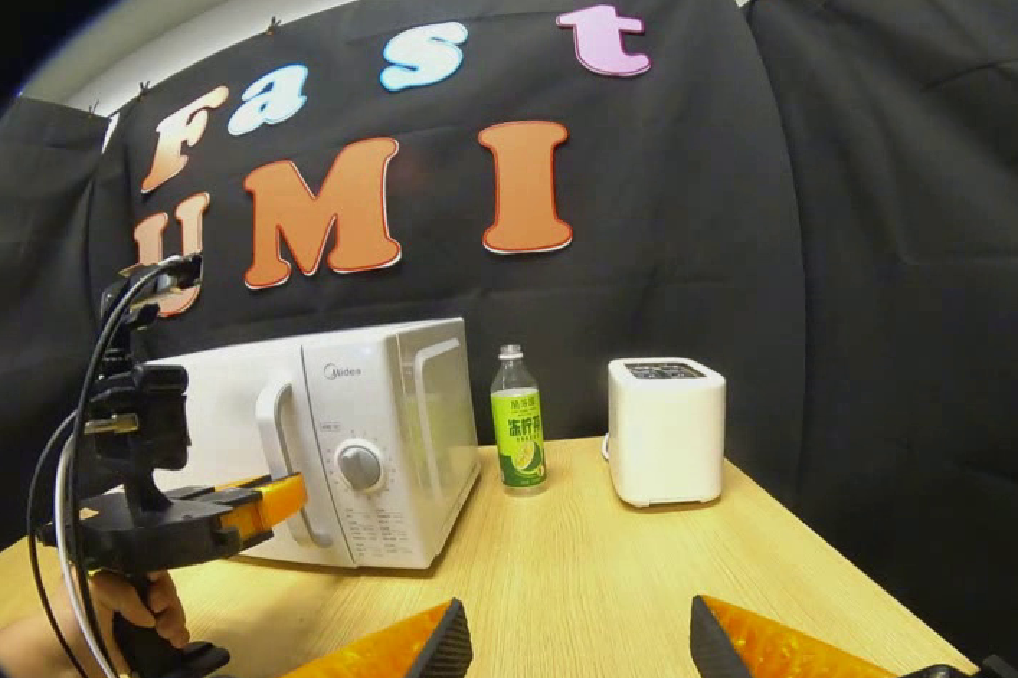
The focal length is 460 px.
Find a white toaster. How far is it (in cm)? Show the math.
Location: (665, 393)
Opposite edges: (608, 431), (723, 431)
Apparent span = 723 - 608 = 115 px
Actual span ≈ 12.4 cm
Distance from the camera = focal length × actual span / apparent span = 460 × 12.4 / 115 = 49.6 cm
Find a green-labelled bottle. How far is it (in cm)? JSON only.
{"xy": [511, 389], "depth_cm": 54.8}
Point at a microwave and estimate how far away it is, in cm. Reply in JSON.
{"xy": [339, 408], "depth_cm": 33.0}
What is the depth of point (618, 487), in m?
0.51
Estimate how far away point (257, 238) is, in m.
0.67
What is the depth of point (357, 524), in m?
0.35
